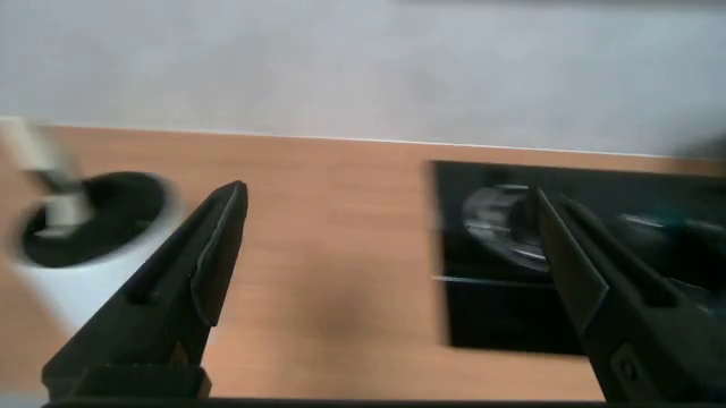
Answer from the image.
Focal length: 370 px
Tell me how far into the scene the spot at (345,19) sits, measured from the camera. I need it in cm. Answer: roughly 62.6 centimeters
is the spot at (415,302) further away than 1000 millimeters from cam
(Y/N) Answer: N
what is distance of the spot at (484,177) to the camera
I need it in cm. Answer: roughly 67.1 centimeters
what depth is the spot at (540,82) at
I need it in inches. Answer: roughly 26.6 inches
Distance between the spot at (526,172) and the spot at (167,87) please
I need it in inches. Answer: roughly 28.0 inches
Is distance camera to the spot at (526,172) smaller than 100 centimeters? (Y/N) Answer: Y
